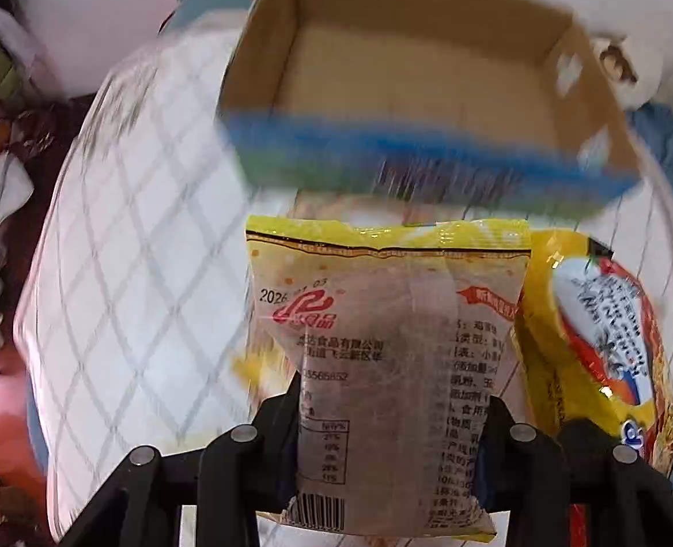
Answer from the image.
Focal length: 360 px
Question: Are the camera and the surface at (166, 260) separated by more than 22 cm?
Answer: Yep.

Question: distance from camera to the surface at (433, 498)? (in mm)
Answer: About 77 mm.

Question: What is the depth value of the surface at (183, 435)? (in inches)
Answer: About 12.1 in.

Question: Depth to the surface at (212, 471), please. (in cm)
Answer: About 6.7 cm.

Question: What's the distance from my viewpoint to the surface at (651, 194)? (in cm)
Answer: About 40.5 cm.

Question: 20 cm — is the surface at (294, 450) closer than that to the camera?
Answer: Yep.

